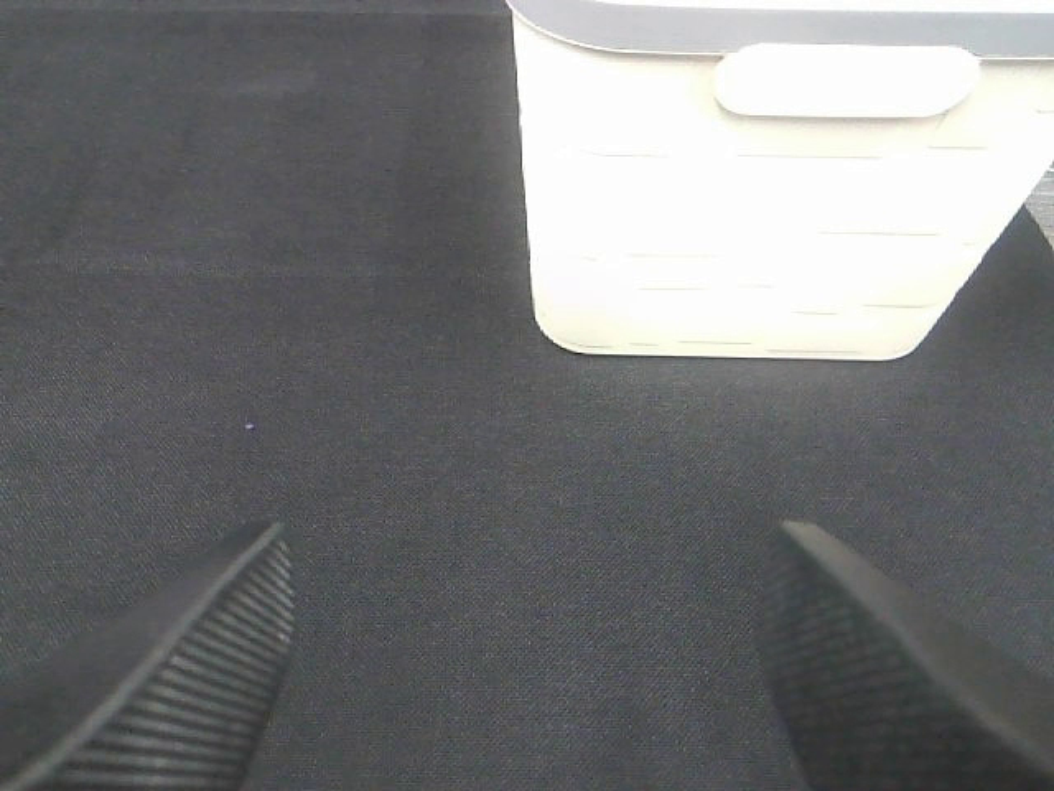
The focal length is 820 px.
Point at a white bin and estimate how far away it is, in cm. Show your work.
Pixel: (774, 198)
Endpoints: (524, 180), (1038, 180)
Size in pixels = 1038 - 524 = 514 px
True size ~ 21.0 cm
Distance from the camera = focal length * true size / size in pixels = 820 * 21.0 / 514 = 33.5 cm
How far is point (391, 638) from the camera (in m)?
0.36
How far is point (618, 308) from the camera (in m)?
0.41
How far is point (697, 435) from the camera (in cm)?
42.1
